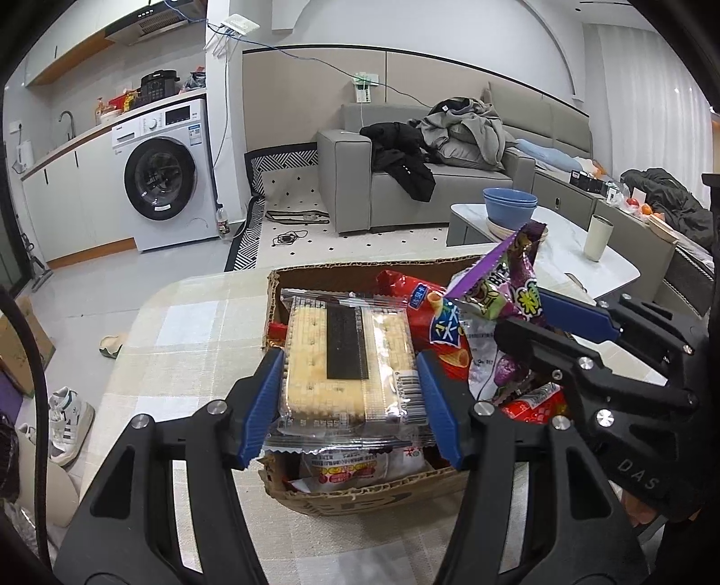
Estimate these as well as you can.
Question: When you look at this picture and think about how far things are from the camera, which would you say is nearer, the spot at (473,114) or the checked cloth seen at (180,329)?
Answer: checked cloth seen at (180,329)

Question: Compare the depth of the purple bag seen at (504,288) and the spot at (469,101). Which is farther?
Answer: spot at (469,101)

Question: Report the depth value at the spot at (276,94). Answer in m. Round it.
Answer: 2.14

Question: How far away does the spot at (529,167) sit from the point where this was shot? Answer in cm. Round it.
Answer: 192

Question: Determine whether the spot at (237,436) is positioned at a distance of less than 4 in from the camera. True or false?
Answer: True.

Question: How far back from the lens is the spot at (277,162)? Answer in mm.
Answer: 2381

